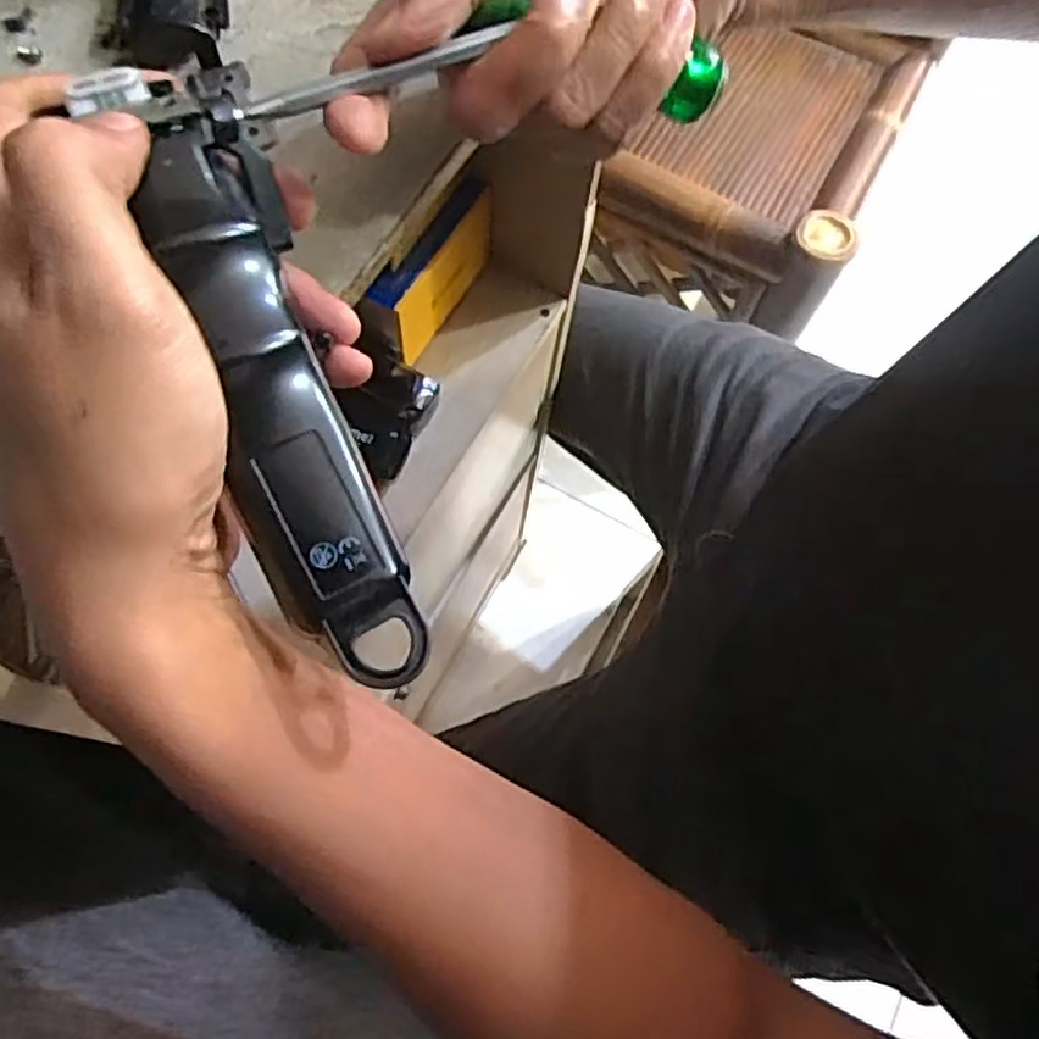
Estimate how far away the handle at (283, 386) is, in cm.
21.3
